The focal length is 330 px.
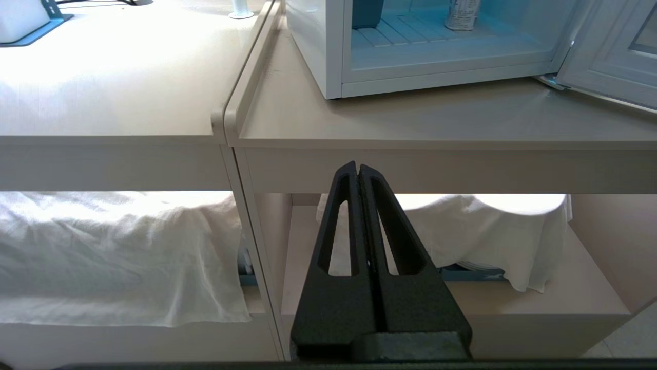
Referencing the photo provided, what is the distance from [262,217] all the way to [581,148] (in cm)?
46.2

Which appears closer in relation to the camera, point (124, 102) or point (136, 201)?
point (124, 102)

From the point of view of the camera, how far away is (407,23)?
56.0 centimetres

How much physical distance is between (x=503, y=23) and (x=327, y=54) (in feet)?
1.118

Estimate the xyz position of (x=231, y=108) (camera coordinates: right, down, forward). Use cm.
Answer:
(-11.8, -10.0, 40.9)

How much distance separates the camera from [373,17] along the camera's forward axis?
1.746ft

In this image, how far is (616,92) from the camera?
44.9 centimetres

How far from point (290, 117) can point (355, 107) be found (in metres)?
0.093

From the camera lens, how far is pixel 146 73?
1.780 feet

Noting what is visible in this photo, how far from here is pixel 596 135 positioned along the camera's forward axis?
1.407 feet

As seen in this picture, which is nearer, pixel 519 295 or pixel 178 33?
pixel 178 33

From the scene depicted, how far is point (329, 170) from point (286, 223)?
42.8cm

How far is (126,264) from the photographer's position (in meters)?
0.740

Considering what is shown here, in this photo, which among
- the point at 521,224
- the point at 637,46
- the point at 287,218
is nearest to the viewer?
the point at 637,46

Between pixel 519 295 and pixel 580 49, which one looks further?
pixel 519 295

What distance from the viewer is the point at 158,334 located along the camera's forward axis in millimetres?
805

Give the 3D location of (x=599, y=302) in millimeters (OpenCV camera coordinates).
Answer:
(642, 265, 796)

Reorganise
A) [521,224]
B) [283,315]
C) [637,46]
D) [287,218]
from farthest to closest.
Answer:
[287,218] → [283,315] → [521,224] → [637,46]

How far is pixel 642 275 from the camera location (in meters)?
0.746

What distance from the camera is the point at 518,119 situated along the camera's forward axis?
0.452m

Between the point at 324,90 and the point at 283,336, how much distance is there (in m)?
0.638

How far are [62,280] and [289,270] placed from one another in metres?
0.523

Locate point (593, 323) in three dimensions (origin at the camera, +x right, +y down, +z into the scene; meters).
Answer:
(0.638, 0.319, 0.807)
